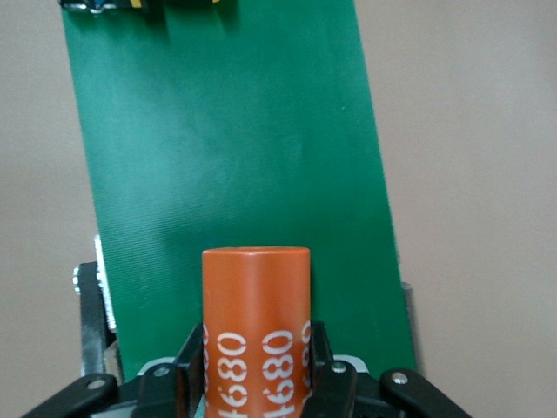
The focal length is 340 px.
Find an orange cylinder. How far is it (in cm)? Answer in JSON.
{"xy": [258, 331], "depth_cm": 11.6}
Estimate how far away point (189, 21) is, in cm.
17.4
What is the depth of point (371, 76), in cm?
26.1
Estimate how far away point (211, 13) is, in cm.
17.6
